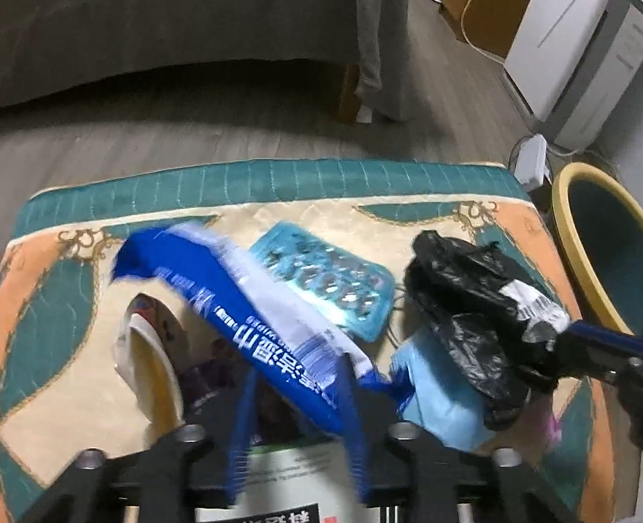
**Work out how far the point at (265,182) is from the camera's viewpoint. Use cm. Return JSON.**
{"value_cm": 26.4}

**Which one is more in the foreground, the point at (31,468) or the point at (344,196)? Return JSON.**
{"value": "point at (31,468)"}

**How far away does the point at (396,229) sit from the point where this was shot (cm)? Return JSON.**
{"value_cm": 26.5}

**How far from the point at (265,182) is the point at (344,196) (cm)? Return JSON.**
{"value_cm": 6.3}

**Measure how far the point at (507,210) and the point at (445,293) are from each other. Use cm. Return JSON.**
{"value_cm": 17.2}

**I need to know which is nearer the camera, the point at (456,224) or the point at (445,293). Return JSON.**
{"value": "point at (445,293)"}

